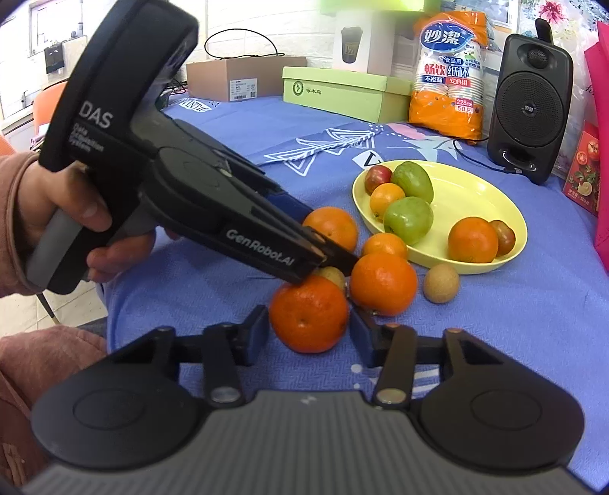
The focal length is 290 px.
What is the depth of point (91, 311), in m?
0.974
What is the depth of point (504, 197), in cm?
26.4
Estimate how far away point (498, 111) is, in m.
0.344
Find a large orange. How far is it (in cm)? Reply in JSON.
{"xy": [309, 313], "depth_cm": 11.8}
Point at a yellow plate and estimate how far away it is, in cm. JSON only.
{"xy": [461, 195], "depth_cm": 29.3}
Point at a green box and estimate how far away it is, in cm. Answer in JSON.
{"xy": [358, 95], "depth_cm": 49.0}
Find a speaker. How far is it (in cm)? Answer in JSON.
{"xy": [510, 136], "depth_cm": 34.6}
